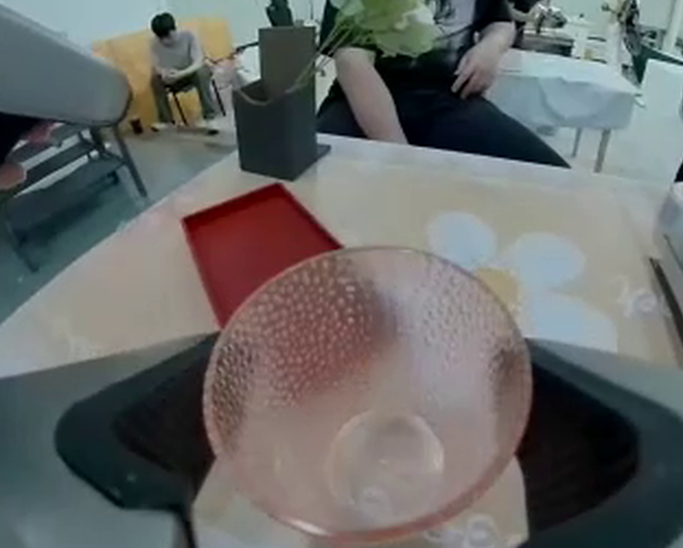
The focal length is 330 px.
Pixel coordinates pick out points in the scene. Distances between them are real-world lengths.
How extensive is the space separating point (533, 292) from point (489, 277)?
3.3cm

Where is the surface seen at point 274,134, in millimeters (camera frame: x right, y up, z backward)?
(-73, 142, -323)

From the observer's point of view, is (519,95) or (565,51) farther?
(565,51)

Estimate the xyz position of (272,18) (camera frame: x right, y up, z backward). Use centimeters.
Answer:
(-83.9, 271.7, -287.2)

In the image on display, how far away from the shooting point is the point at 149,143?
222.5 centimetres

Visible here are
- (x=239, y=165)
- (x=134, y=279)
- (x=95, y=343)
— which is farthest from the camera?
(x=239, y=165)

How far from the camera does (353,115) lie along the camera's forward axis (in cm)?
66.6

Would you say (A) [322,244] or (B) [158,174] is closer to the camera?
(A) [322,244]

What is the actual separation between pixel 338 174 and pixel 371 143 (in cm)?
8.5

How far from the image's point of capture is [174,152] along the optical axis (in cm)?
207.9

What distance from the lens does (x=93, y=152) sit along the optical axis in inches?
63.86

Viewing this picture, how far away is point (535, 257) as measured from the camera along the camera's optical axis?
0.239 metres

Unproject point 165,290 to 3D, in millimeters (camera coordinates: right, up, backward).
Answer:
(-139, -18, -257)

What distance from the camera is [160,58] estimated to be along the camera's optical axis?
202.9 cm

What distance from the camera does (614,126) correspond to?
1.253 meters

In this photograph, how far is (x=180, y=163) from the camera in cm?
193.9

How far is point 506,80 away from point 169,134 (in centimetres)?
246.4

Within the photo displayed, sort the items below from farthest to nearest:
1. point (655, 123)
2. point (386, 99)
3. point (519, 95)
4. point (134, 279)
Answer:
point (655, 123) → point (519, 95) → point (386, 99) → point (134, 279)

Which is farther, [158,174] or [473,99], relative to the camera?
[158,174]

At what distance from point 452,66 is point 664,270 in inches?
25.86

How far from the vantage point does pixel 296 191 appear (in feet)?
1.102

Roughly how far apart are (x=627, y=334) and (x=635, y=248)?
9.7 centimetres

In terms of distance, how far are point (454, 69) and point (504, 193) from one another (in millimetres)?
535
